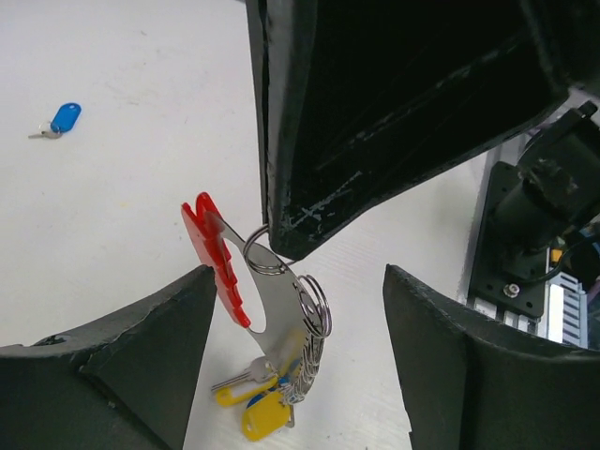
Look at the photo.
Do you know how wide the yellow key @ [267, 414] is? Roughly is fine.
approximately 1 inch
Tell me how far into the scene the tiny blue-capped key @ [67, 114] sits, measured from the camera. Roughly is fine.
approximately 16 inches
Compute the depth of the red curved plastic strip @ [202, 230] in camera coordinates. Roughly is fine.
approximately 7 inches
